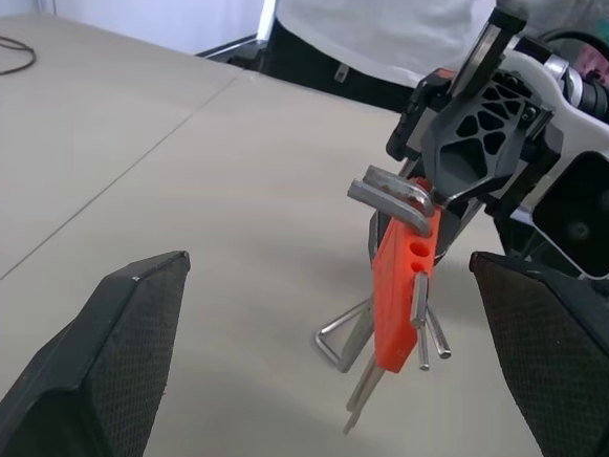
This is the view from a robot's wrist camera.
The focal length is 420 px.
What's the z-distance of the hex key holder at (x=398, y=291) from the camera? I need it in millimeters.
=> 103 millimeters.
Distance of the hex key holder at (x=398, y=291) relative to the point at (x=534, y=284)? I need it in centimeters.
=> 3 centimeters.
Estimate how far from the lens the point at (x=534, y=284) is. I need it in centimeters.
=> 8 centimeters.
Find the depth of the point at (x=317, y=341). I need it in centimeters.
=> 27 centimeters.
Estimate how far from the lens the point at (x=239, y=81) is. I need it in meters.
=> 0.68 meters.
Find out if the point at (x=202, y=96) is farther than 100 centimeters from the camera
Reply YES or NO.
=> NO.
